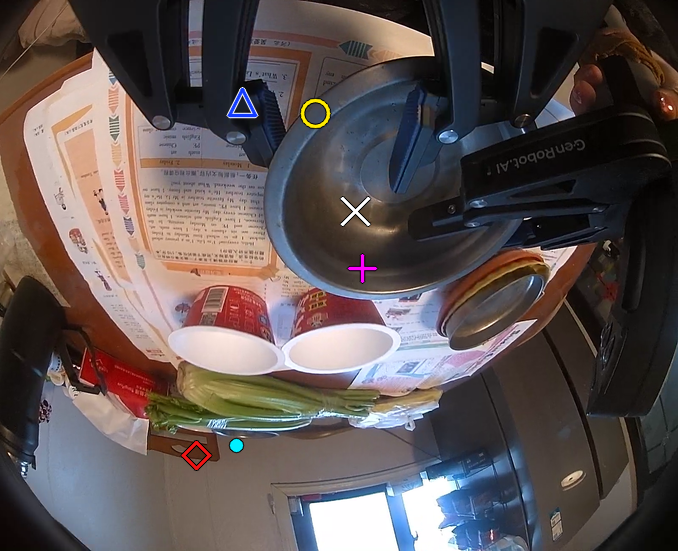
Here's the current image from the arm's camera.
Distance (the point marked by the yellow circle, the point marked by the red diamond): 54 in.
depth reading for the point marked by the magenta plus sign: 6 in.
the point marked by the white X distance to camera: 6 in.
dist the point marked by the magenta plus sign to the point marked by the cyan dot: 56 in.
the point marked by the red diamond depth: 31 in.
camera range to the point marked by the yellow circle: 3 in.
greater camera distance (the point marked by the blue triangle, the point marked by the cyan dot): The point marked by the cyan dot.
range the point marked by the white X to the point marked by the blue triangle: 4 in.
